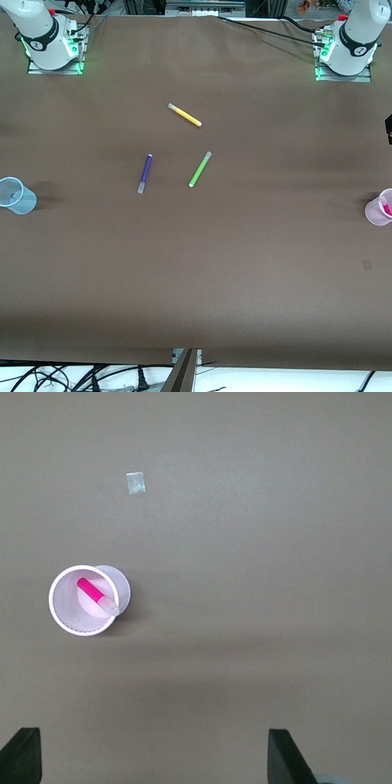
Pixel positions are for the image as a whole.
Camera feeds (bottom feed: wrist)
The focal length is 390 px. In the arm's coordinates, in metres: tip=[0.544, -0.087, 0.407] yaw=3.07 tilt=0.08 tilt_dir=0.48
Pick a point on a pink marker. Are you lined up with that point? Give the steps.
Pink marker: pixel (93, 592)
Going straight down, the gripper lands at: (191, 598)
Gap right in the picture ≈ -0.130 m
Gap up in the picture ≈ 0.019 m
Picture right, in the arm's axes = (cos(yaw), sin(yaw)) = (cos(3.07), sin(3.07)) = (-0.997, 0.072)
Picture up, in the arm's axes = (-sin(yaw), cos(yaw)) = (-0.072, -0.997)
Move = gap right × picture right + gap up × picture up = -0.130 × (-0.997, 0.072) + 0.019 × (-0.072, -0.997) = (0.128, -0.028) m
New position = tip + move = (0.544, -0.087) + (0.128, -0.028) = (0.672, -0.115) m
Distance to move = √(0.128² + (-0.028)²) = 0.131 m
Lined up (within 0.02 m)? 0.131 ≥ 0.02, so no
